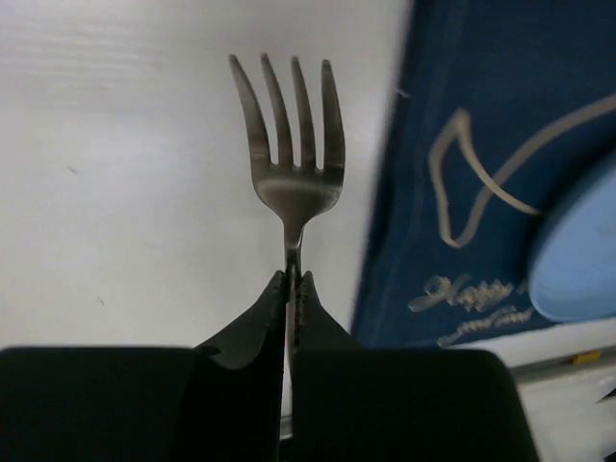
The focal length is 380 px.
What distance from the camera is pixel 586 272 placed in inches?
12.69

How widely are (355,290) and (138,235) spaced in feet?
0.491

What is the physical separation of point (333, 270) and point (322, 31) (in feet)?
0.484

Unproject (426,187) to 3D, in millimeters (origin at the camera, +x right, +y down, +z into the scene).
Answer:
(69, -28, 220)

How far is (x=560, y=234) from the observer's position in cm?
25.3

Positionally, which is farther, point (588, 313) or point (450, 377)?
point (588, 313)

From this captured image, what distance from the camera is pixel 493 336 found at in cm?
36.9

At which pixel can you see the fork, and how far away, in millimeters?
(290, 184), 141 millimeters

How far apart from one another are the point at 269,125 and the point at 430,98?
0.263 ft

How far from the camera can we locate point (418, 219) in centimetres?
23.4

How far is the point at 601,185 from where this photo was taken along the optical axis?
0.232 metres

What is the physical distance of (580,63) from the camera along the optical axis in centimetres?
18.9

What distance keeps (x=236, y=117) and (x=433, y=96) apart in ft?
0.313

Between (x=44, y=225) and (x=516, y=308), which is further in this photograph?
(x=516, y=308)

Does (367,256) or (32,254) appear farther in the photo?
(367,256)

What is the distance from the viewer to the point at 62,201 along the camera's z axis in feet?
0.583

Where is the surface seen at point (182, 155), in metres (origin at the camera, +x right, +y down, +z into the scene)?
(-0.059, -0.037, 0.177)

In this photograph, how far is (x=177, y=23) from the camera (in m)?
0.142
